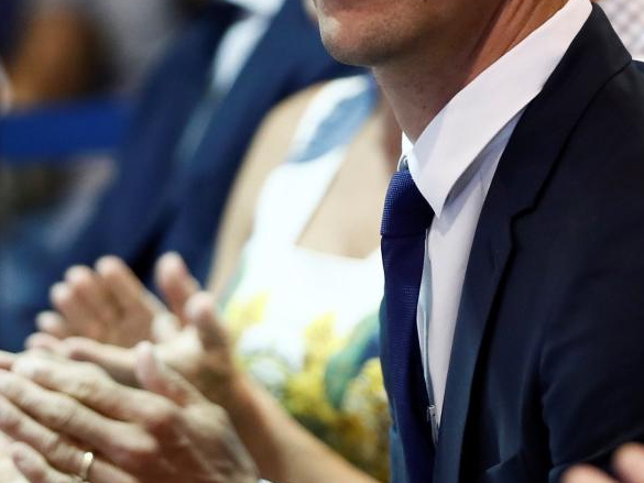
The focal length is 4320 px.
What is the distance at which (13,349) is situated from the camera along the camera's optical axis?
530 cm

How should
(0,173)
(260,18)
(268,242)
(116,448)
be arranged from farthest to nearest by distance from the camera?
(0,173)
(260,18)
(268,242)
(116,448)

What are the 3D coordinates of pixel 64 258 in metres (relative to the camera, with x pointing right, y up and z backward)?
(-0.37, -0.02, -6.29)

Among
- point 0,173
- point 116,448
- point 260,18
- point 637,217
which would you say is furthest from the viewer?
point 0,173

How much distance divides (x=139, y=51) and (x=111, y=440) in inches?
216

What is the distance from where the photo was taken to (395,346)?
3283 millimetres

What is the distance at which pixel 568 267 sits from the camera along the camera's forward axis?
2.96 meters

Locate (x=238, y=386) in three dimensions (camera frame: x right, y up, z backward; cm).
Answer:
(-8, -14, -404)

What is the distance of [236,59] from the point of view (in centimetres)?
597

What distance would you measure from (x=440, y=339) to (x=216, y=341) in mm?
830

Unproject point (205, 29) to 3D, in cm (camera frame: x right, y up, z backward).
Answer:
(-17, 30, -617)

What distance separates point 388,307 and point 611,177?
1.15ft

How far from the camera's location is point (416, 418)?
3245 millimetres

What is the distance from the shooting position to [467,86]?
325 cm

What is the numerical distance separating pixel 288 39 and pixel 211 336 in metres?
1.55

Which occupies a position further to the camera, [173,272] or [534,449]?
[173,272]

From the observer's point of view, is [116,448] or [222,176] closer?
[116,448]

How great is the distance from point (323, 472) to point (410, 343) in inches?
34.3

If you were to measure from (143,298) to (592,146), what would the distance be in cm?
133

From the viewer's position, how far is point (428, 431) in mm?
3251

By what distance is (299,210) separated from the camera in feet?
15.4

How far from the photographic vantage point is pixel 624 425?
284cm

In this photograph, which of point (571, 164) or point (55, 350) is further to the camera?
point (55, 350)
